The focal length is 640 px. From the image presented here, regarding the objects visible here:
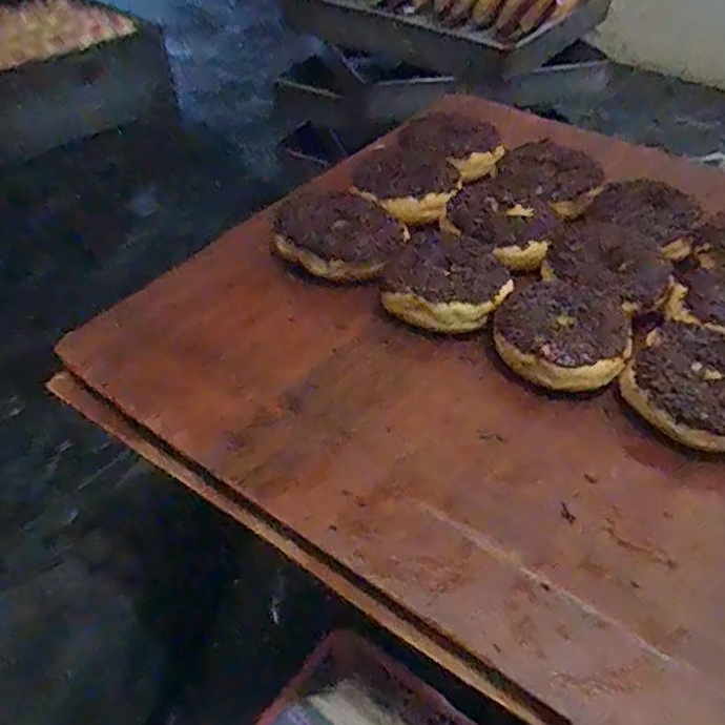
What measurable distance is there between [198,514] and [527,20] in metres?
0.944

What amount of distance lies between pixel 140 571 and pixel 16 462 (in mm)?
148

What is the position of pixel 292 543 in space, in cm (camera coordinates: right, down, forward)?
(-3.8, 9.9, 34.7)

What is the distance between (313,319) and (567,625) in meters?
0.263

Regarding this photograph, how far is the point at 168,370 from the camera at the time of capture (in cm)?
43.1

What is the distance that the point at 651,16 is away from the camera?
2.034m

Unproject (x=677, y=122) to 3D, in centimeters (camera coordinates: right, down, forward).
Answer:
(90.3, -68.9, 182.7)

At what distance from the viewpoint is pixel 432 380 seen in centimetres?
42.6

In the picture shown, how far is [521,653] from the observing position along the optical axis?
302 mm

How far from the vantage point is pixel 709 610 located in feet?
1.032

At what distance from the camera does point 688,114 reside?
187.5 centimetres

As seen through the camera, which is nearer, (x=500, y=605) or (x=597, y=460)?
(x=500, y=605)

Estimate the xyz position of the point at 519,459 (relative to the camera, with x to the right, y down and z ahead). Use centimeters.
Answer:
(9.4, 5.8, 38.2)

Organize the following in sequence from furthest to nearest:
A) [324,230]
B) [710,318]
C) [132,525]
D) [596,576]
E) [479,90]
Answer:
[479,90], [132,525], [324,230], [710,318], [596,576]

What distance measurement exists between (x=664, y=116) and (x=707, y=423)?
69.84 inches

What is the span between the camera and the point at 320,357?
44.2 centimetres

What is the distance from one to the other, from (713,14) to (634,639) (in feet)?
7.212

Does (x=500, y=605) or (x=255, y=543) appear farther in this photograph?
(x=255, y=543)

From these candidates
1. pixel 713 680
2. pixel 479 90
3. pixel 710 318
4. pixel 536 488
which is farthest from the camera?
pixel 479 90

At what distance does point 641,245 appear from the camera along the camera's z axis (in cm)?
49.6

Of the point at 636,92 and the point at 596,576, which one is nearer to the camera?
the point at 596,576

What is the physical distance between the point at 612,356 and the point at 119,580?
0.445 m

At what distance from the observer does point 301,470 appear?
0.373 meters
